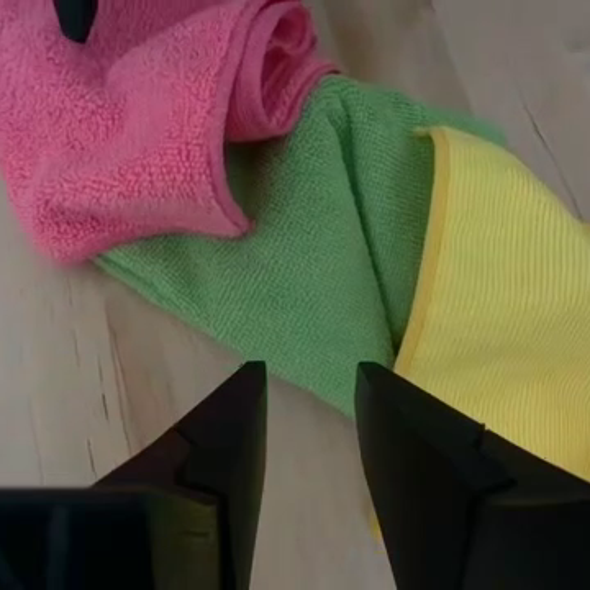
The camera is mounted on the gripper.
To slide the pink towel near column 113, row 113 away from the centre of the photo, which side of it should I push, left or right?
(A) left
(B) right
(B) right
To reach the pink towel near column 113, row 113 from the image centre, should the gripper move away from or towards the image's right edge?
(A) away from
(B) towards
(A) away from
